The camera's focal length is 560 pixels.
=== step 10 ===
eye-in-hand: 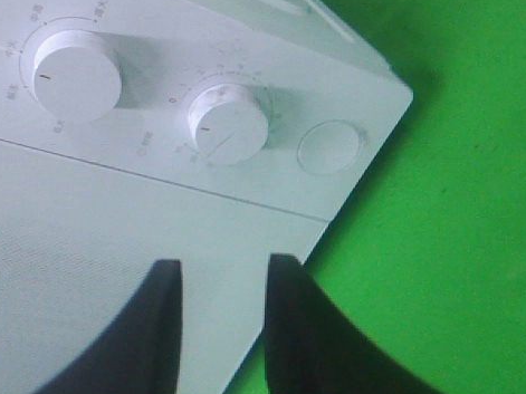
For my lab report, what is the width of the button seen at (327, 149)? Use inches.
1.4
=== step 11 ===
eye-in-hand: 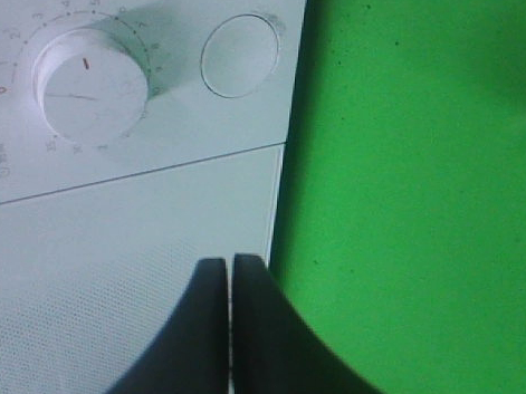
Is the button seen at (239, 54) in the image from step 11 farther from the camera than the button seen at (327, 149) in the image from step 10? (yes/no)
No.
